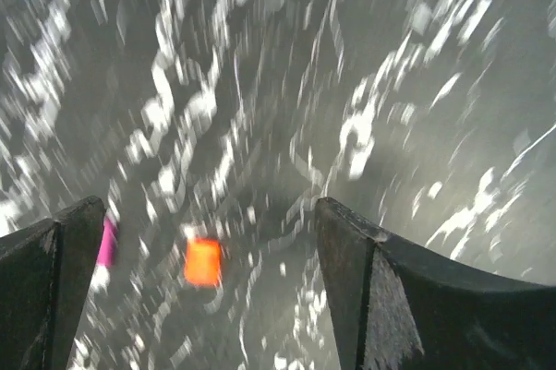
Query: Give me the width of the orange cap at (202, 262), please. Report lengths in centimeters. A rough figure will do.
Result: around 3 centimeters
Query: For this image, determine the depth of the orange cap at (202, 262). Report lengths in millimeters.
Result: around 323 millimeters
